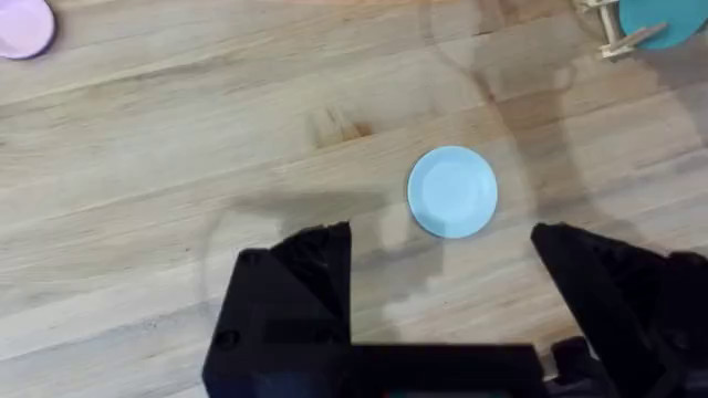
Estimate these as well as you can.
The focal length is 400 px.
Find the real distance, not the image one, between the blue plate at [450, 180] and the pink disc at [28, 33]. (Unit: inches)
20.4 inches

